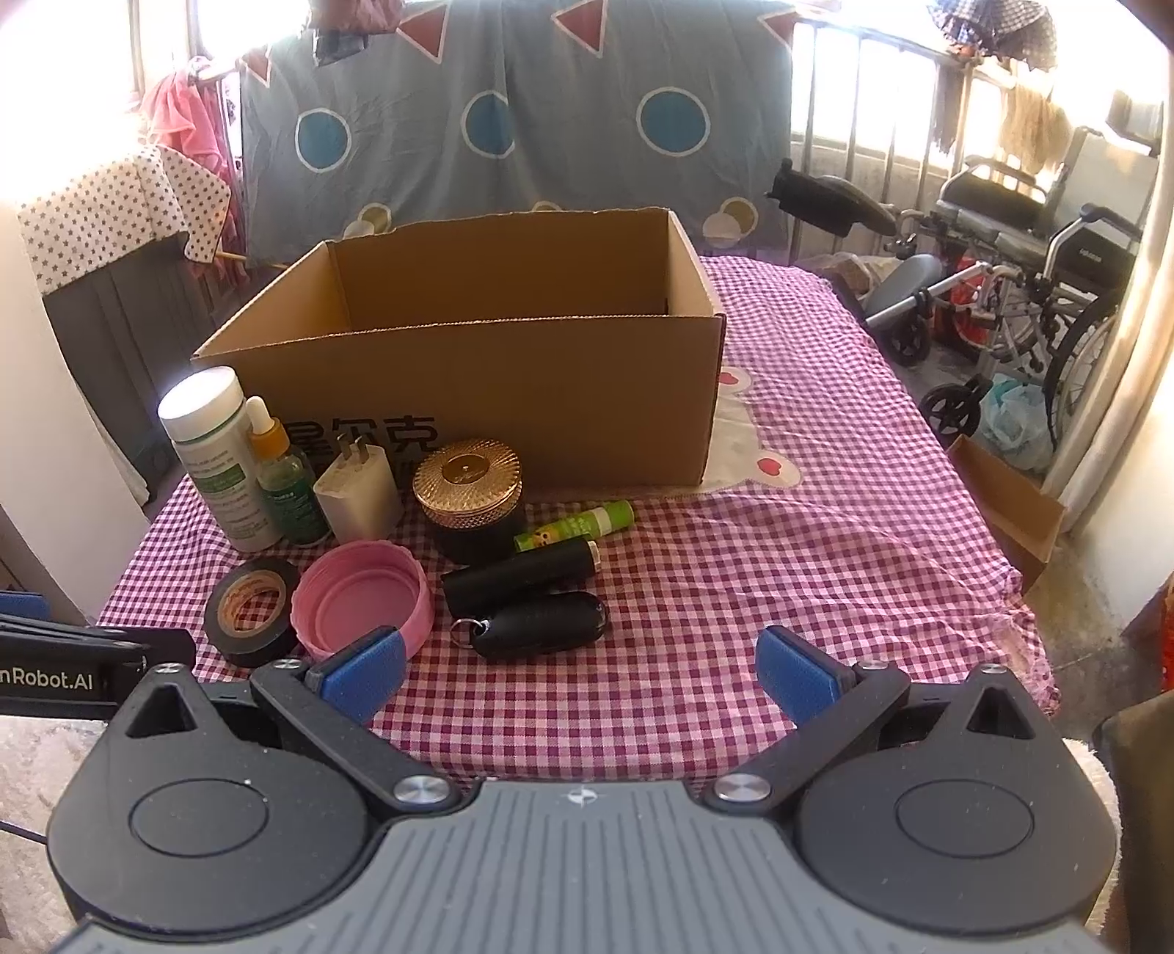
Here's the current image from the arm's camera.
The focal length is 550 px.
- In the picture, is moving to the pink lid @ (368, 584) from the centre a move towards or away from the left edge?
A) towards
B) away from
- A)
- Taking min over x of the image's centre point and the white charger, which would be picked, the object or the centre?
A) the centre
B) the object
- B)
